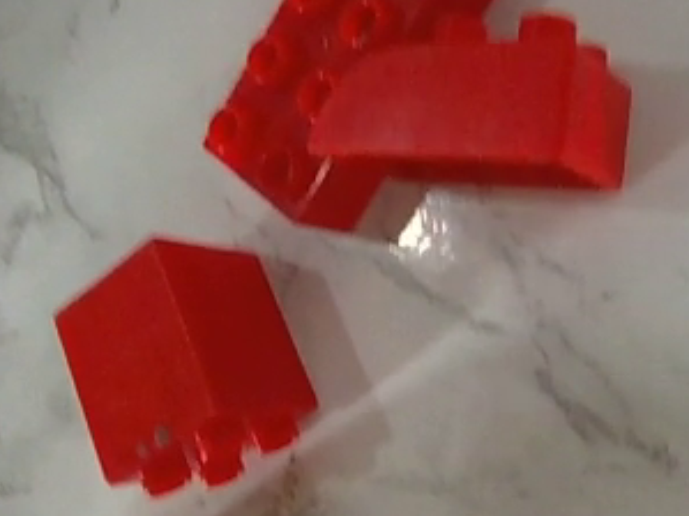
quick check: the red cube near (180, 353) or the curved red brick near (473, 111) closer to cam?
the curved red brick
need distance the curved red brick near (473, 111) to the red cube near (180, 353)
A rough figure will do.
~3 in
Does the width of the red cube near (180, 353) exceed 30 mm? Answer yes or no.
yes
